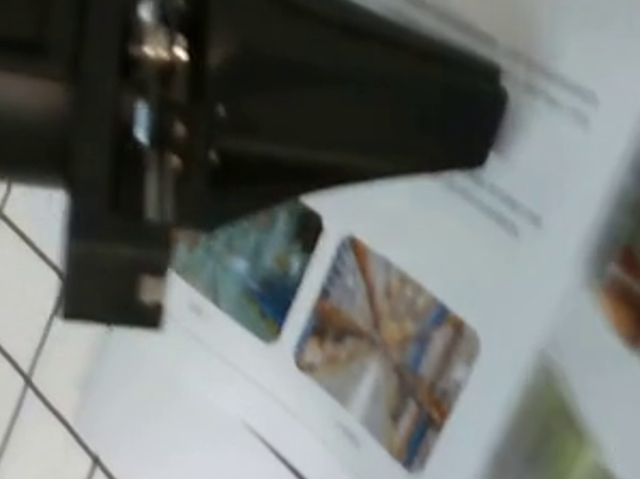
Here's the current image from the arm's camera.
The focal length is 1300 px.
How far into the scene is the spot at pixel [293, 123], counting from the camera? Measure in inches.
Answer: 11.0
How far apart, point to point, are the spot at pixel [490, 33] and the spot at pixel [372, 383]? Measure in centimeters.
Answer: 9.1
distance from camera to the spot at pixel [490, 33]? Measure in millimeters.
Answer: 308
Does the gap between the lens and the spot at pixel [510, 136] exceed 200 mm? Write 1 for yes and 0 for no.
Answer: 1
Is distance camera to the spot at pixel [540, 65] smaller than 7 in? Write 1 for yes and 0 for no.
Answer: 0
